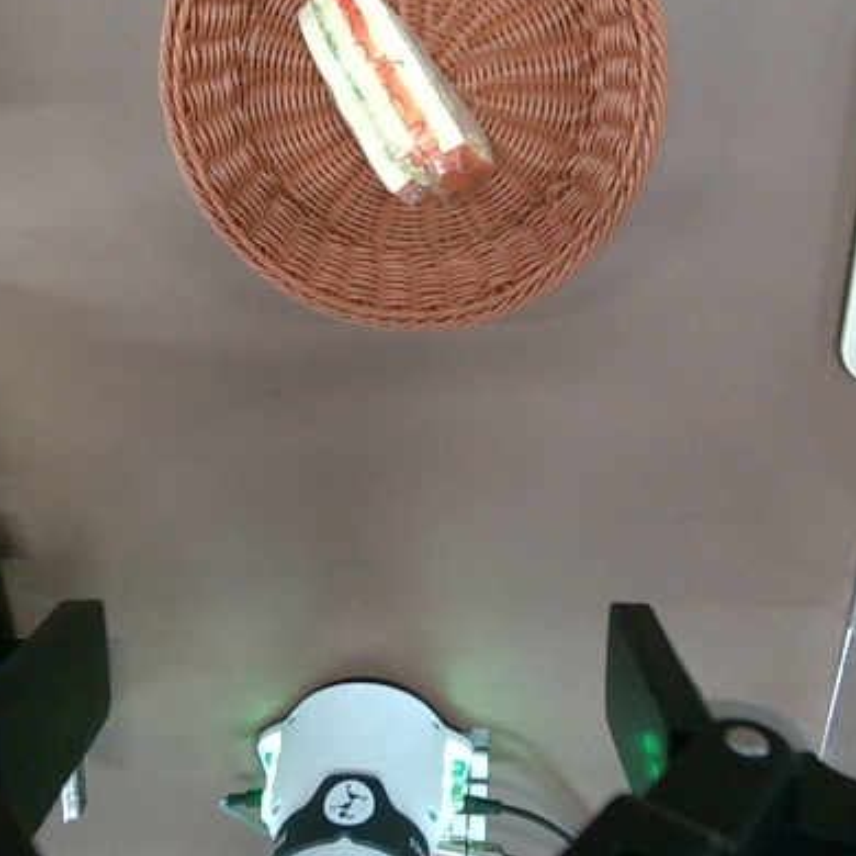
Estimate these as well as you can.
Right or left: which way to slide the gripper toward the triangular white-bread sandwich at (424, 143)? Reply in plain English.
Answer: With respect to the fingers, the triangular white-bread sandwich at (424, 143) is located on the right.
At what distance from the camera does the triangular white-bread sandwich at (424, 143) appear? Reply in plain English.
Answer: The triangular white-bread sandwich at (424, 143) appears at a camera distance of 433 millimetres.
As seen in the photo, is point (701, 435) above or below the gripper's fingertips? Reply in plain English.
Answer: Point (701, 435) appears above the gripper's fingertips in the photo.
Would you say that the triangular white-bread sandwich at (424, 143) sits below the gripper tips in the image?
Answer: No.
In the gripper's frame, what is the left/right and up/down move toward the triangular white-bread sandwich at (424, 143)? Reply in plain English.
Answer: The sideways and vertical offset from the gripper's axis to the triangular white-bread sandwich at (424, 143) is 12 millimetres right and 107 millimetres up.
